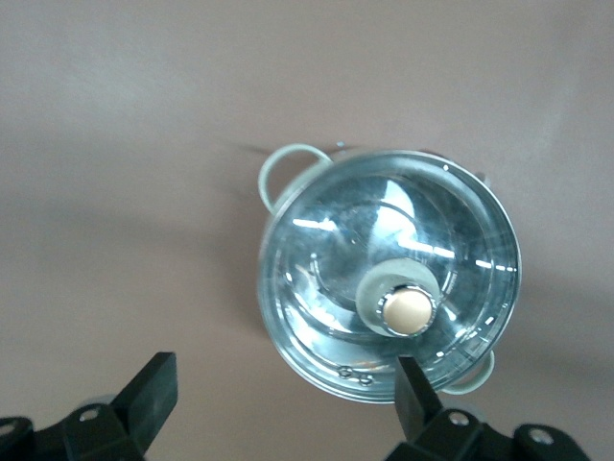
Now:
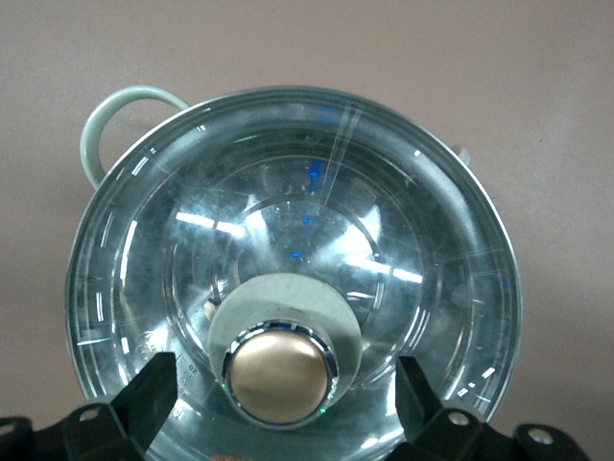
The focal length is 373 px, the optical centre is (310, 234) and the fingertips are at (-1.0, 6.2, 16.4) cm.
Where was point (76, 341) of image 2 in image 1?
[269, 307]
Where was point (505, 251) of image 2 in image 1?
[510, 234]
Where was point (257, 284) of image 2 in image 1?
[385, 265]
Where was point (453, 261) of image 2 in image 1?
[475, 241]
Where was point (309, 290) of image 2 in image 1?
[413, 267]
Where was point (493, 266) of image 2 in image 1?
[503, 244]
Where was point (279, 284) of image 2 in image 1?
[397, 265]
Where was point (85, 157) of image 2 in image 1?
[264, 188]
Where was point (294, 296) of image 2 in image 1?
[405, 270]
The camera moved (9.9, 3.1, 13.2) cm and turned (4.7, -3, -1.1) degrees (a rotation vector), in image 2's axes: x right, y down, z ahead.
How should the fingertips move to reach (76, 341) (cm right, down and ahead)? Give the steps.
Match in image 1: (269, 307)
Lens distortion: small
With the camera's turn undone = (269, 307) rotated by (-4.7, 3, 1.1) degrees = (286, 338)
Disparity in x = 286 - 76 = 210 px
Pixels from centre = 286 - 310 = -24 px
Depth = (focal length * move right - pixels from centre * move ahead) / disparity = (373 * 9.9 - (-24) * 13.2) / 210 = (3692.7 - (-316.8)) / 210 = 4009.5 / 210 = 19.1 cm
Right of the camera = (x - centre x) * depth / focal length = (76 - 310) * 19.1 / 373 = -12.0 cm
Down from the camera = (y - centre y) * depth / focal length = (341 - 234) * 19.1 / 373 = 5.5 cm
From the fingertips = (right, down, depth) - fingertips = (-12.0, 5.5, 19.1) - (-1.0, 6.2, 16.4) = (-11.0, -0.7, 2.7) cm
Between the fingers? no
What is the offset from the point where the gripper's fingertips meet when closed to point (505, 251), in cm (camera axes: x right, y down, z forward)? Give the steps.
Match in image 1: (510, 234)
Lens distortion: small, but the point shifts too little to triangulate reliably
Depth by eye: about 18.1 cm
Right of the camera = (x - centre x) * depth / focal length = (505 - 310) * 18.1 / 373 = 9.5 cm
Down from the camera = (y - centre y) * depth / focal length = (251 - 234) * 18.1 / 373 = 0.8 cm
From the fingertips = (right, down, depth) - fingertips = (9.5, 0.8, 18.1) - (-1.0, 6.2, 16.4) = (10.5, -5.4, 1.7) cm
Between the fingers? no
